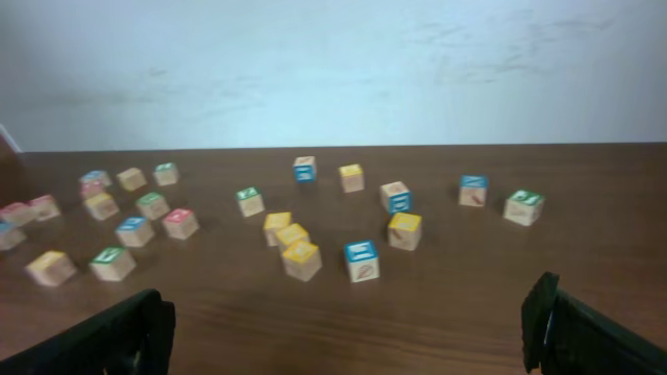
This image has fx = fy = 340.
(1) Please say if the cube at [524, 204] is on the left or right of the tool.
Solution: right
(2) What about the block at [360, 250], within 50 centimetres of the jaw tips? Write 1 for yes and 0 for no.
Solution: 1
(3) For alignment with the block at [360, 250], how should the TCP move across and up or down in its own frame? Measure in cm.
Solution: right 3.1 centimetres, then down 14.7 centimetres
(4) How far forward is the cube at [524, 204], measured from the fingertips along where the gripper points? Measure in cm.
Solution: 29.7 centimetres
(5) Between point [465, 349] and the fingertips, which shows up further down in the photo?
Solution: point [465, 349]
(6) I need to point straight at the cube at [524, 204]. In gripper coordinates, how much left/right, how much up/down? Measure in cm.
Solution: right 23.7 centimetres, then down 12.1 centimetres
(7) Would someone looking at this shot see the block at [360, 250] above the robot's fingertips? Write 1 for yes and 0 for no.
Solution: 1
